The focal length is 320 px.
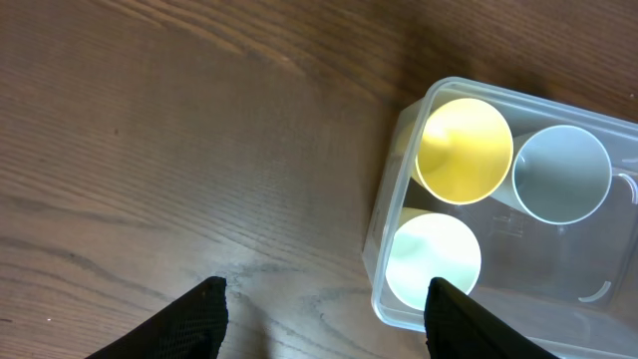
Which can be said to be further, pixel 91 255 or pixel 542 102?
pixel 91 255

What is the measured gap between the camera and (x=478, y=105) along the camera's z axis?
0.237m

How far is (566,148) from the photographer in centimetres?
26.8

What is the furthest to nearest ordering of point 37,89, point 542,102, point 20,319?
point 20,319, point 37,89, point 542,102

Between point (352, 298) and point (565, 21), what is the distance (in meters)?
0.356

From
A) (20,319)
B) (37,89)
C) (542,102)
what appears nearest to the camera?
(542,102)

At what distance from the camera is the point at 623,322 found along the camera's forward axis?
36.6cm

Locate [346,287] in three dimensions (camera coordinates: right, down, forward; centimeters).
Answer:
(2.5, 11.2, 33.6)

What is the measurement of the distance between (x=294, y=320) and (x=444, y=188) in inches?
7.89

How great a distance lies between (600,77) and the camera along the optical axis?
333 millimetres

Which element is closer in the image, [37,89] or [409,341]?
[37,89]

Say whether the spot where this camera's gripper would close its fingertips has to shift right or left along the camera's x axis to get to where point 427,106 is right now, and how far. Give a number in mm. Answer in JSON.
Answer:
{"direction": "right", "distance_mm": 76}

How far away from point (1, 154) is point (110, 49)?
0.139 meters

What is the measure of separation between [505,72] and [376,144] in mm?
151

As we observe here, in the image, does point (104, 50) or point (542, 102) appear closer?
point (542, 102)

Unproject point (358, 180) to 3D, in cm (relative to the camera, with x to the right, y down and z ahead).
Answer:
(3.6, 0.1, 32.5)

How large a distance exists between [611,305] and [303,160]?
38.3 centimetres

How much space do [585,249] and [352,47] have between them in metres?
0.333

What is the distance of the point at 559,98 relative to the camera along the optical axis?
33.2cm

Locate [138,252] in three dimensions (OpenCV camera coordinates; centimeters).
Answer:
(-18.0, 7.1, 31.5)

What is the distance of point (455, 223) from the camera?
0.810 ft

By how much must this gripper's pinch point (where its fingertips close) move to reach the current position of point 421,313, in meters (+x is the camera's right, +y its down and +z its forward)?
(0.078, 0.070, 0.155)

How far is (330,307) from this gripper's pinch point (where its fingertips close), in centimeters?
26.1

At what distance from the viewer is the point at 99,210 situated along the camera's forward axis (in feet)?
1.010

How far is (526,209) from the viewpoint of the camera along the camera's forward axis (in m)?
0.255

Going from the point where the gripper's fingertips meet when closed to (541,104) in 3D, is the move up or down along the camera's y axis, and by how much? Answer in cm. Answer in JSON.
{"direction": "up", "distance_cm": 8.9}

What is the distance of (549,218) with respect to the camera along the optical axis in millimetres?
253
